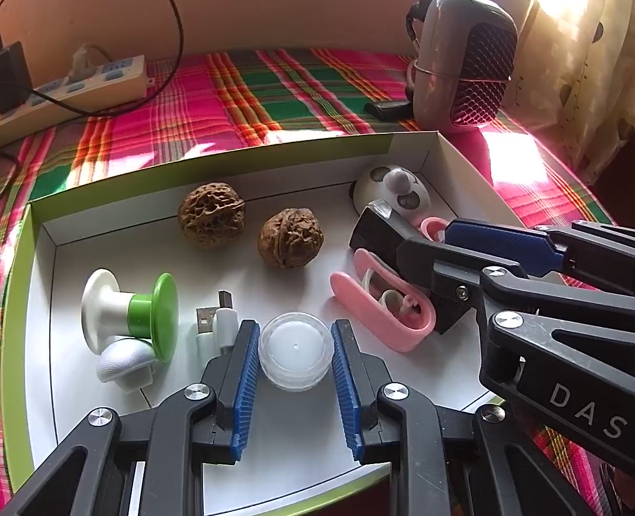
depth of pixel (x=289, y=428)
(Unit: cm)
Estimated at 10.9 centimetres.
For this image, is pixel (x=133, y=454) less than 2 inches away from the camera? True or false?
false
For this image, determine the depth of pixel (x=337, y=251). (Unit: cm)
16.2 centimetres.
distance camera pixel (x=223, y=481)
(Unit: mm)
It's 92 millimetres away.
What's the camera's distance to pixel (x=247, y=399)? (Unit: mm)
Close to 86 millimetres.
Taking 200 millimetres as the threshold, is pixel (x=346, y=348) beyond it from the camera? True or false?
false
